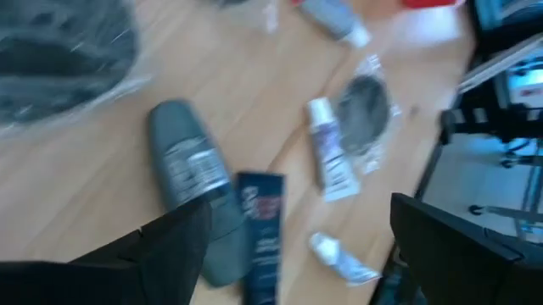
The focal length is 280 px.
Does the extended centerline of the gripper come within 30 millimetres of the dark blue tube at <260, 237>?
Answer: No
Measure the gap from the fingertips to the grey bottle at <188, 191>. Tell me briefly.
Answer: About 73 millimetres from the grey bottle at <188, 191>.
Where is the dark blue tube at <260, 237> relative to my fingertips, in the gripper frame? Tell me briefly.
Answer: It's 20 millimetres left, 72 millimetres down and 75 millimetres forward.
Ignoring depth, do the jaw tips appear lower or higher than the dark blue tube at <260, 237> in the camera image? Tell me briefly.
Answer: In the camera image, the jaw tips appear higher than the dark blue tube at <260, 237>.
